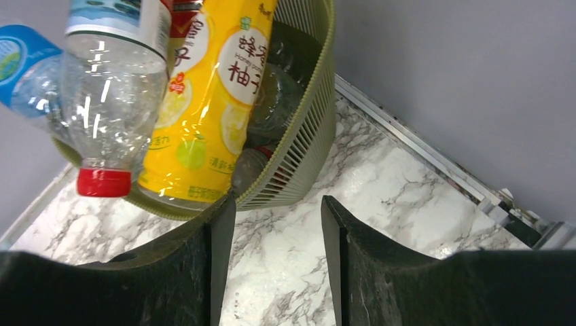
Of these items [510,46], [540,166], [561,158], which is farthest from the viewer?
[540,166]

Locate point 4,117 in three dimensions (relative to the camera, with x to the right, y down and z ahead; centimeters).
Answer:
(-48.4, -8.1, 49.3)

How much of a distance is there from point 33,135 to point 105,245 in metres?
0.247

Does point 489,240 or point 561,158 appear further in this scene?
point 489,240

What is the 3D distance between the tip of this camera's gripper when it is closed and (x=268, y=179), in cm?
8.1

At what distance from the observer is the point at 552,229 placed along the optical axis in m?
0.418

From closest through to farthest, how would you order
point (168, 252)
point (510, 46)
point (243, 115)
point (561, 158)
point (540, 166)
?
point (168, 252), point (243, 115), point (510, 46), point (561, 158), point (540, 166)

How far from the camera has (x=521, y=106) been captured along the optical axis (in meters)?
0.296

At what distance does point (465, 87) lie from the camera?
1.094ft

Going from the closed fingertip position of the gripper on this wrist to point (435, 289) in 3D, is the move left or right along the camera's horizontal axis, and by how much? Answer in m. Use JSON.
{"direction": "right", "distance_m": 0.027}

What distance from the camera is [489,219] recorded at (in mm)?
439

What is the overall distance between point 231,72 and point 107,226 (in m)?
0.538

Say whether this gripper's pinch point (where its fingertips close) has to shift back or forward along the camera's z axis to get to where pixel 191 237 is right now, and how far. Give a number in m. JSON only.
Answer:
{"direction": "back", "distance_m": 0.059}

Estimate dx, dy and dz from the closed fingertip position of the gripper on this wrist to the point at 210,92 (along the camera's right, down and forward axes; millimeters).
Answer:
(-47, -67, 48)

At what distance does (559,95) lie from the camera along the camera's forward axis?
0.254 metres

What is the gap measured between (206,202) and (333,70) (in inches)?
6.60

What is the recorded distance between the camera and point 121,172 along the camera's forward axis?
0.659 feet

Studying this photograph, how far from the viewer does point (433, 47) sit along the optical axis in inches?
12.57

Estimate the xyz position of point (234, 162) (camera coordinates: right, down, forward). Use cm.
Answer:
(-4.2, -0.2, 21.9)

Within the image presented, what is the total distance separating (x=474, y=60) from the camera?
0.955ft

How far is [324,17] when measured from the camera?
26.4 centimetres

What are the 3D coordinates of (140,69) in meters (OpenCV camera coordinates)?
(-0.102, -0.065, 0.199)

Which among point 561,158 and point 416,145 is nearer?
point 561,158

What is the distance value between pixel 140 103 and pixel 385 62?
0.332 m

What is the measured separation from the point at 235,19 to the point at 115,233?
21.37 inches

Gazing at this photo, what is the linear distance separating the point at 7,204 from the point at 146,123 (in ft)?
2.076

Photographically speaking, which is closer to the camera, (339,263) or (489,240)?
(339,263)
